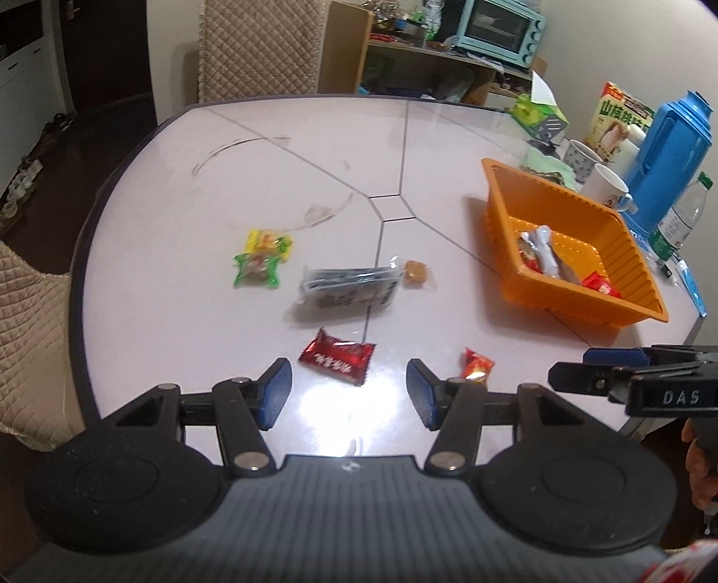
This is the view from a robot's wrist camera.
> Estimate how far from the lens pixel (460, 347) is. Give it in centimeters.
Roughly 29.2 cm
> Estimate how far from the lens pixel (464, 216) is. Give it in centimeters.
Roughly 41.5 cm
> Estimate how far from the lens pixel (191, 313) is. Give it in centimeters.
Roughly 27.0 cm
